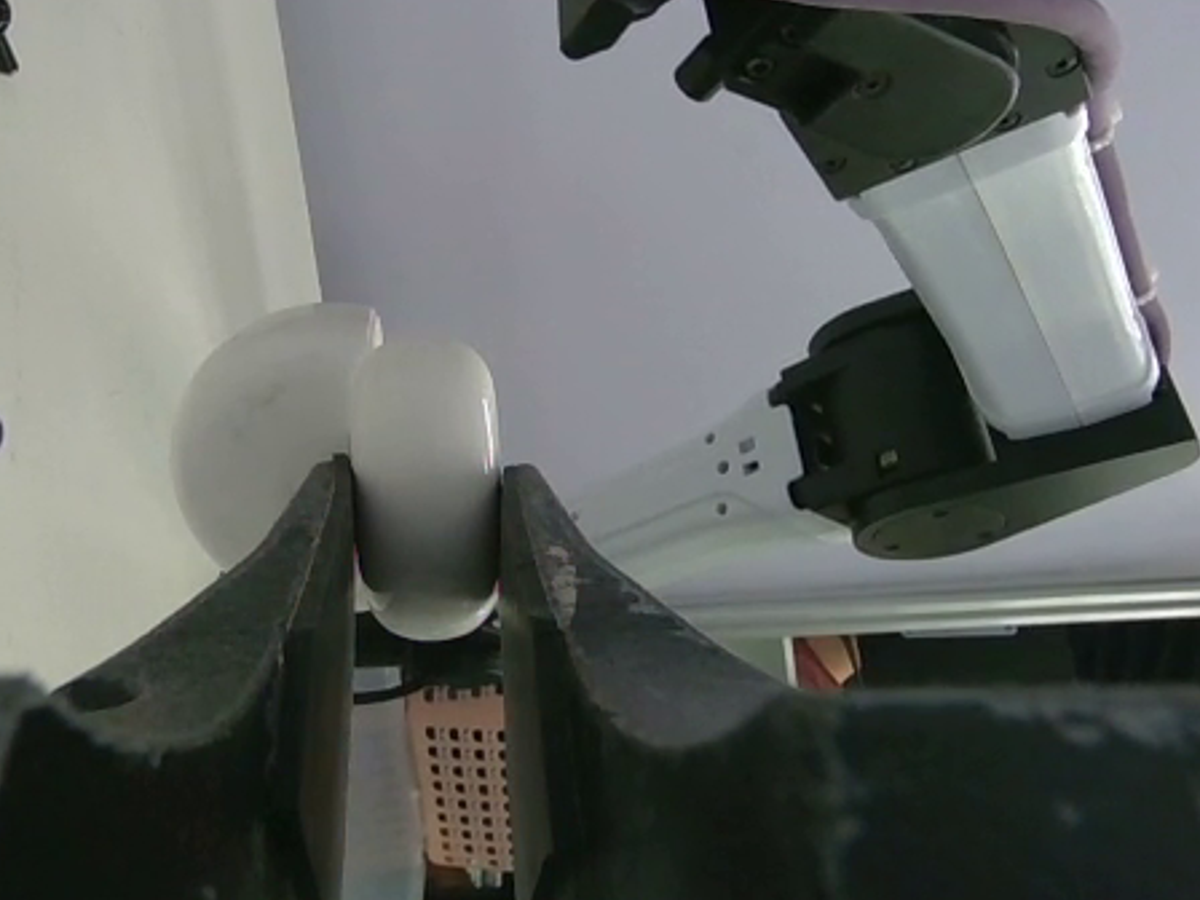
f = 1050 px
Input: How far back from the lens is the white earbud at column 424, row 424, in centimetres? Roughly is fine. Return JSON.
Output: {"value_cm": 13}
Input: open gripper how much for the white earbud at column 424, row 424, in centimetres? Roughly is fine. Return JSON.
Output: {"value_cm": 2}
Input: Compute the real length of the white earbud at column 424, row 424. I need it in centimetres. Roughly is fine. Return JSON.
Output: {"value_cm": 4}
